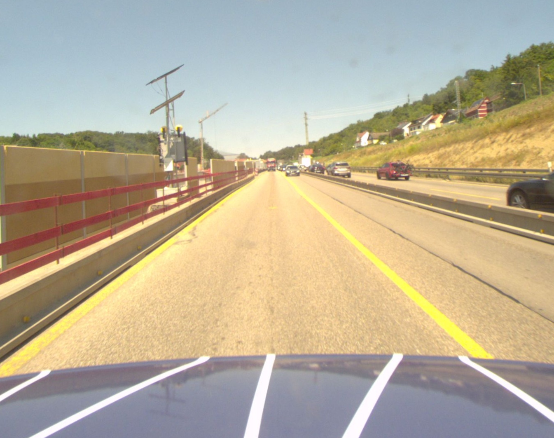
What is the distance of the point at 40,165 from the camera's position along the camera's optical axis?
13437mm

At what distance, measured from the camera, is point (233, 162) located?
249 ft

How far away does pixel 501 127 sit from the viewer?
3530 cm

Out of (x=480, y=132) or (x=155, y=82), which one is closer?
(x=155, y=82)

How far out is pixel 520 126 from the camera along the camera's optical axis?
32.4 metres

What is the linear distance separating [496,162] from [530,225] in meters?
30.0

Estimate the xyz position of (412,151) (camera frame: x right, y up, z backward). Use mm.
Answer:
(18725, 9358, -51520)

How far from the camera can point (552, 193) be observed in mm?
3515

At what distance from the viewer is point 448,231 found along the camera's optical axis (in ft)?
28.7

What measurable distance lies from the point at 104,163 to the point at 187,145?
442cm

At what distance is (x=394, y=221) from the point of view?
1033 centimetres

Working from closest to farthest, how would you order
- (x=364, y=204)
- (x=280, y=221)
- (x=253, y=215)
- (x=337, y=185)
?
(x=280, y=221) < (x=253, y=215) < (x=364, y=204) < (x=337, y=185)

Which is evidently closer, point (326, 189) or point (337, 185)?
point (326, 189)

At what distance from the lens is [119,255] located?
5744 mm

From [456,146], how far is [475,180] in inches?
729

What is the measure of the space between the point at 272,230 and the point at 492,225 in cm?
495

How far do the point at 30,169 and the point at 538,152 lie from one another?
1179 inches

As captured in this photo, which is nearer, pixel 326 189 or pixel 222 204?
pixel 222 204

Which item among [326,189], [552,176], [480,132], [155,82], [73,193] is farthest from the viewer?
[480,132]

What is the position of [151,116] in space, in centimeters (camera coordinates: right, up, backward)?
(-574, 465, -1651)

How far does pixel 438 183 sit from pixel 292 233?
19390mm

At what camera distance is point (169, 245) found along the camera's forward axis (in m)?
8.19

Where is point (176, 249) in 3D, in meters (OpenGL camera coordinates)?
(-2.06, -0.60, -7.80)
